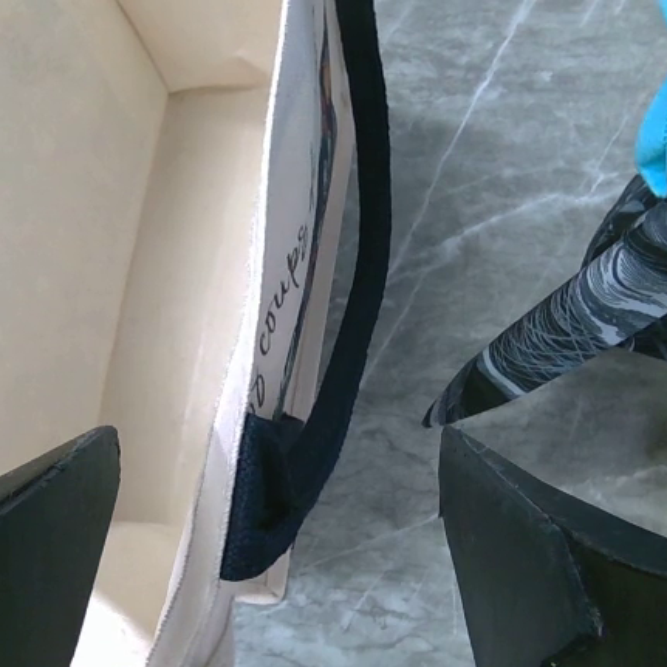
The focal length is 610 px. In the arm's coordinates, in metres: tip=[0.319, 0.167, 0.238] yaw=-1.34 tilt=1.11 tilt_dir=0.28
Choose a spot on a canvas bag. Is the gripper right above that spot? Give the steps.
Canvas bag: at (56, 197)
Where the gripper would land: (274, 444)
Gap right in the picture ≈ -0.139 m
Gap up in the picture ≈ 0.148 m
Picture right, in the arm's axes = (cos(yaw), sin(yaw)) = (cos(-1.34), sin(-1.34)) = (0.229, -0.973)
Picture up, in the arm's axes = (-sin(yaw), cos(yaw)) = (0.973, 0.229)
Move = gap right · picture right + gap up · picture up = -0.139 · (0.229, -0.973) + 0.148 · (0.973, 0.229) = (0.112, 0.169) m
New position = tip + move = (0.319, 0.167) + (0.112, 0.169) = (0.431, 0.336) m
Distance to move = √(0.112² + 0.169²) = 0.203 m
Lined up (within 0.02 m)? 0.203 ≥ 0.02, so no
